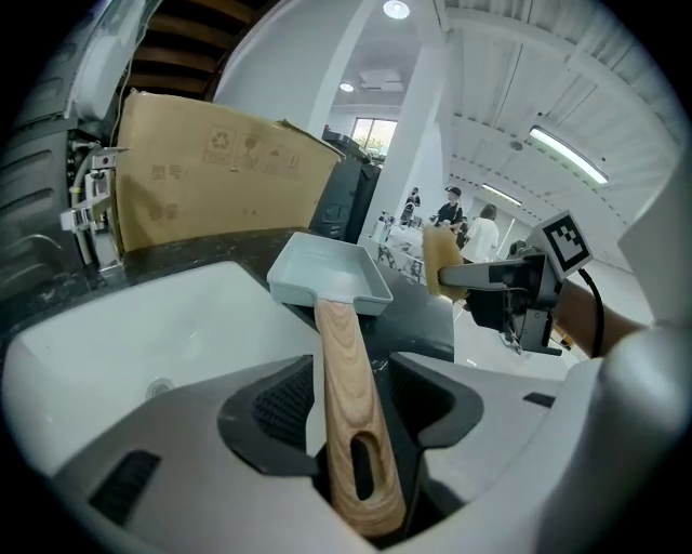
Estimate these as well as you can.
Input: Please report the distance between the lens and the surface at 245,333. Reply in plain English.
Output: From the look of it, the surface at 245,333 is 6.3 in from the camera.
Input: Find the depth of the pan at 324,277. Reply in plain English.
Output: The pan at 324,277 is at a depth of 11.3 in.
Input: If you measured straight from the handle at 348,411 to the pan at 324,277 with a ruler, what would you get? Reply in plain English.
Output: distance from the handle at 348,411 to the pan at 324,277 is roughly 9.4 in
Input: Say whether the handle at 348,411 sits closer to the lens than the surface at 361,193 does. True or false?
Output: true
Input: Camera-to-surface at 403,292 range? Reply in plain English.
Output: The surface at 403,292 has a depth from the camera of 12.7 in.
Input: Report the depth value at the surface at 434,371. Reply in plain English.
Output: Measured from the camera, the surface at 434,371 is 3.0 in away.
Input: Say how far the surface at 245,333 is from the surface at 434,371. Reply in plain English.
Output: Straight-line distance, the surface at 245,333 to the surface at 434,371: 7.2 in.
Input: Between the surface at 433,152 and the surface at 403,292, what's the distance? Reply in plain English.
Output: distance from the surface at 433,152 to the surface at 403,292 is roughly 160.5 in
